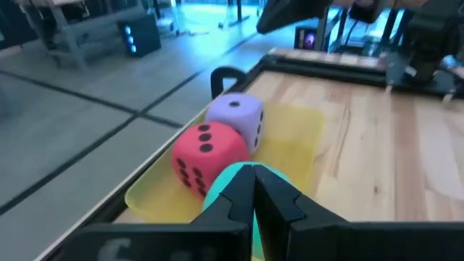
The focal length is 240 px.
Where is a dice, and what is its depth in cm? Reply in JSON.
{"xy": [210, 147], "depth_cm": 29.1}
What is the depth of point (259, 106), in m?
0.371
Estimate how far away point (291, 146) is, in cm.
40.6
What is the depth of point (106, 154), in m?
1.728
